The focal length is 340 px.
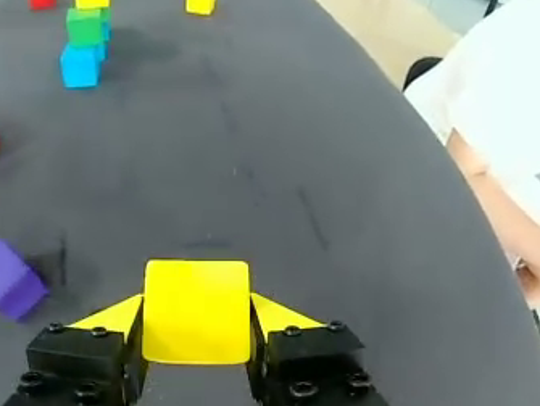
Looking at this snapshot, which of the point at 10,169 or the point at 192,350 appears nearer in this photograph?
the point at 192,350

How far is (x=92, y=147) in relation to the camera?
221 mm

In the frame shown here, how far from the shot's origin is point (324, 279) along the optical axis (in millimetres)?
206

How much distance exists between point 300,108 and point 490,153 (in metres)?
0.413

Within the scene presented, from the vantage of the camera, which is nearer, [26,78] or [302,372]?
[302,372]

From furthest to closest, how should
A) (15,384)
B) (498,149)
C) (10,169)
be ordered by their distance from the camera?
(498,149), (10,169), (15,384)

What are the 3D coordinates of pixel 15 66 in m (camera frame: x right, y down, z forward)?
(-0.254, -0.137, 0.254)

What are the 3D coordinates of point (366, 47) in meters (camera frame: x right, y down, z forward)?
(0.701, -1.037, 2.108)

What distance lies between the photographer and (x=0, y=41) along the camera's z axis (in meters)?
0.276

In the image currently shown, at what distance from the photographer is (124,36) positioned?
12.38 inches

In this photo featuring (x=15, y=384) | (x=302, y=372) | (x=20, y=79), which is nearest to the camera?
(x=302, y=372)

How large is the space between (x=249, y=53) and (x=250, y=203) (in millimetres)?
190

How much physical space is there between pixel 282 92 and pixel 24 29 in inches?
12.78

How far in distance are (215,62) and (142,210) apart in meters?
0.183

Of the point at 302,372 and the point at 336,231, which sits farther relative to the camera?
the point at 336,231

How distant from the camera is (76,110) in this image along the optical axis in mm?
238

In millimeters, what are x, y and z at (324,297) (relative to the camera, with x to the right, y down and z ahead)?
(34, 56, 199)

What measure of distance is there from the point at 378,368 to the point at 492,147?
48.9cm

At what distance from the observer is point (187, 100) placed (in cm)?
27.1

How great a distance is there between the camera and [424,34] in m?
2.615

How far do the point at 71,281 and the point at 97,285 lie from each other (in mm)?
16

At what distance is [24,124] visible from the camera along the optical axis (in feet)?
0.712

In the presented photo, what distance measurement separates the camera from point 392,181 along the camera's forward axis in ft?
0.883
